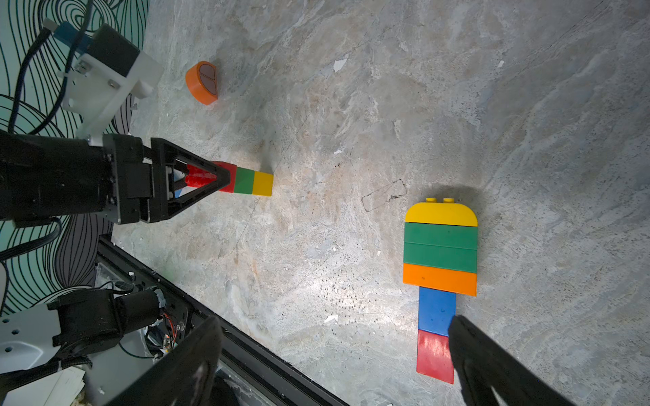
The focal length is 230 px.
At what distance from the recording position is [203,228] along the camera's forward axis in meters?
0.418

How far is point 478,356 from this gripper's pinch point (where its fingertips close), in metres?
0.053

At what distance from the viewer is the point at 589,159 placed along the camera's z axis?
0.200m

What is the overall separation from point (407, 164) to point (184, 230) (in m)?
0.421

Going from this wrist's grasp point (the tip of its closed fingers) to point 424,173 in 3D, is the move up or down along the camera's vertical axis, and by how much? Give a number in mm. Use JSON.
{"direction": "up", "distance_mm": 79}

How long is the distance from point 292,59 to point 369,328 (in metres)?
0.369

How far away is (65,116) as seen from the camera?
0.526m

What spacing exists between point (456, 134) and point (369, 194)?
113 mm

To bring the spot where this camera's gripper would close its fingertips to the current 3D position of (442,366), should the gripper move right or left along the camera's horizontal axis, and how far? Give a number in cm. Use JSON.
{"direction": "right", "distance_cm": 10.4}

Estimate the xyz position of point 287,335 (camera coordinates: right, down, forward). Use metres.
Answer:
(-0.062, 0.180, 0.326)

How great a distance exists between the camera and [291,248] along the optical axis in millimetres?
331

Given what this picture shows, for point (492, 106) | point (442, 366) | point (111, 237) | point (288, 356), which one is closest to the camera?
point (442, 366)

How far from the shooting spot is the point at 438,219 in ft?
0.727

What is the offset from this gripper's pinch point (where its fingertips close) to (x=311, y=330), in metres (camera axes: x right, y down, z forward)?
(-0.026, 0.113, 0.215)

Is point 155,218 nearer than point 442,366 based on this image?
Yes

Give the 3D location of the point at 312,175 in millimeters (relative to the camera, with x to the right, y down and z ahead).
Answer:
(-26, -33, 323)

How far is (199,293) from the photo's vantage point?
0.411 meters

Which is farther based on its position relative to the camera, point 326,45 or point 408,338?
point 326,45

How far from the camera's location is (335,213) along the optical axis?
0.998 ft

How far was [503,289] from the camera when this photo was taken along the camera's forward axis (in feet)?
0.727

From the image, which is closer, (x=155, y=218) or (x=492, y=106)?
(x=155, y=218)

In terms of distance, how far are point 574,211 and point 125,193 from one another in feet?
1.240

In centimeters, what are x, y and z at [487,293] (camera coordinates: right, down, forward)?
(15.6, 8.7, 22.7)

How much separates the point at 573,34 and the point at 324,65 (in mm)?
262

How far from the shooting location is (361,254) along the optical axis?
0.285 meters

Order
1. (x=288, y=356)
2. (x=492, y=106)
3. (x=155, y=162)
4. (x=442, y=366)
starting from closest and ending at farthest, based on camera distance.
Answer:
1. (x=155, y=162)
2. (x=442, y=366)
3. (x=492, y=106)
4. (x=288, y=356)

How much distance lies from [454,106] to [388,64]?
0.095 meters
